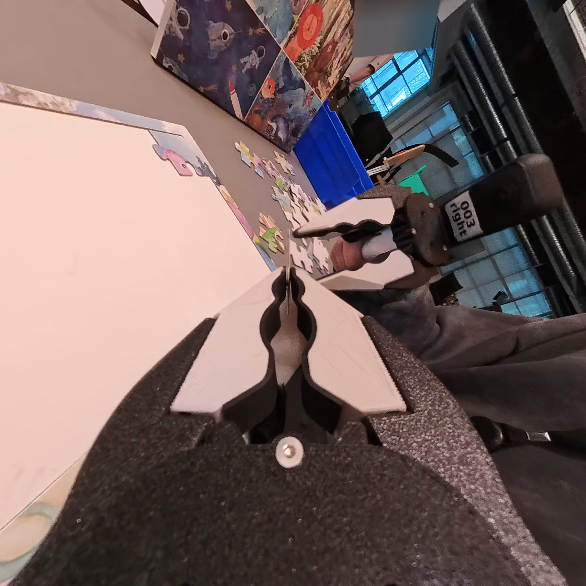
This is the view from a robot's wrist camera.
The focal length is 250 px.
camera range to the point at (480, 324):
14.3 inches
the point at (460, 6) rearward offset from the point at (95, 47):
127.7 inches
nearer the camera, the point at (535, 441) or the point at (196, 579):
The point at (196, 579)
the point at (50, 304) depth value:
4.9 inches
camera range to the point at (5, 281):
4.5 inches
